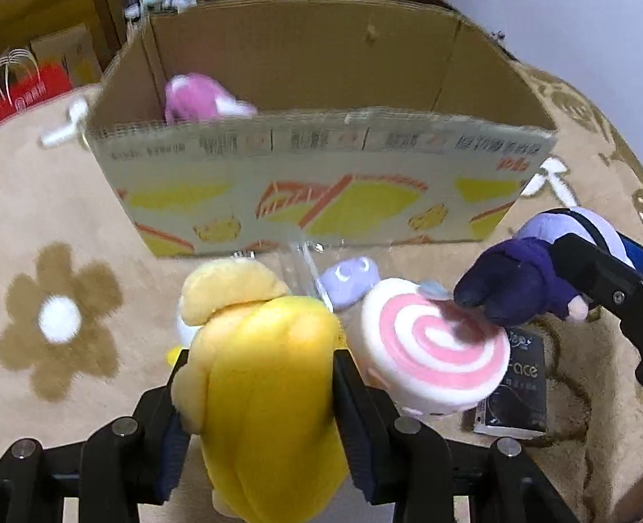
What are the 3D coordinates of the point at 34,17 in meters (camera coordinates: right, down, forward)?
(-0.956, -0.893, 0.692)

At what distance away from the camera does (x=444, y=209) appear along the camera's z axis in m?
0.204

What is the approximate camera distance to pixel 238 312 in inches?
3.79

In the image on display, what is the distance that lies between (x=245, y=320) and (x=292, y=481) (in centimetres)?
5.2

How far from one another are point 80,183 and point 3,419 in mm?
199

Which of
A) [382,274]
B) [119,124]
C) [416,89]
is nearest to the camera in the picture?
[119,124]

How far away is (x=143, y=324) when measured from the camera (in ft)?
0.634

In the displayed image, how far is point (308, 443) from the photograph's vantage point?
0.092 m

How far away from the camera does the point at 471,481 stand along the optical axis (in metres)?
0.065

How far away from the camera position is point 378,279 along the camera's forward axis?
0.698 feet

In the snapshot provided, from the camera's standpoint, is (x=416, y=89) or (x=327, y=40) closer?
(x=327, y=40)

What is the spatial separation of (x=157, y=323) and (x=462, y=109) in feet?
0.912

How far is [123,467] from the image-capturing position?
5.6cm

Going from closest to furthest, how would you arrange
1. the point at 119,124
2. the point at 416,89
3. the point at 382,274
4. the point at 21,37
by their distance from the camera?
the point at 119,124
the point at 382,274
the point at 416,89
the point at 21,37

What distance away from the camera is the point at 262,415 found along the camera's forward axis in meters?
0.083

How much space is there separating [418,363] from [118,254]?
197mm

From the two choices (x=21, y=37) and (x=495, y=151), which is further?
(x=21, y=37)

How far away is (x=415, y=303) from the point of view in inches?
6.25

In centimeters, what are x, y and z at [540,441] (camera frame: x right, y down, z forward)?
(15.4, 11.7, 18.1)

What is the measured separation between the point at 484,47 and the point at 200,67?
21.5cm

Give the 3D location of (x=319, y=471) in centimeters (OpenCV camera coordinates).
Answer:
(0.2, 6.6, 9.7)

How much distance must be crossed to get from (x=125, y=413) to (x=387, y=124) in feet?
0.669

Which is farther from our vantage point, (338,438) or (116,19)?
(116,19)
